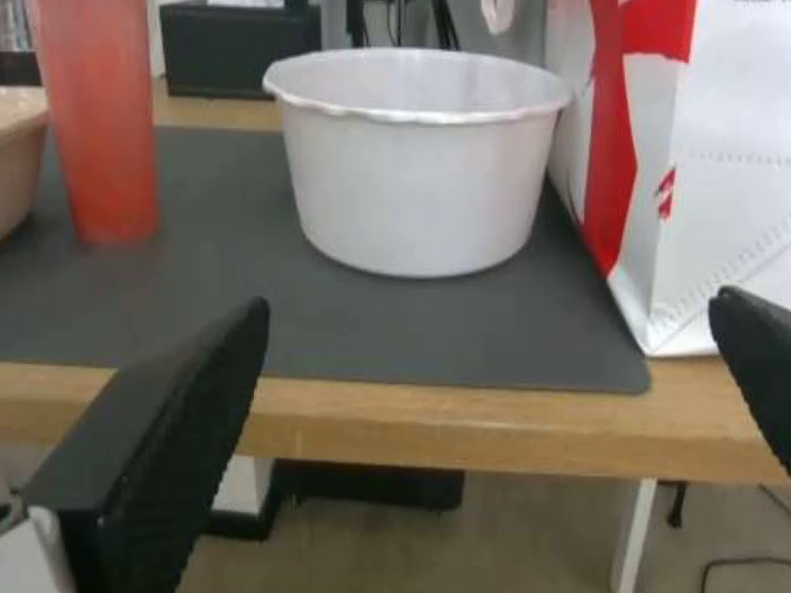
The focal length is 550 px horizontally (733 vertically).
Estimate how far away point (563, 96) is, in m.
0.398
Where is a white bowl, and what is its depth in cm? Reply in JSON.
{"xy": [418, 148], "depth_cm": 33.5}
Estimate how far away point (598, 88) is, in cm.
34.5
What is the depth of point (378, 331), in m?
0.327
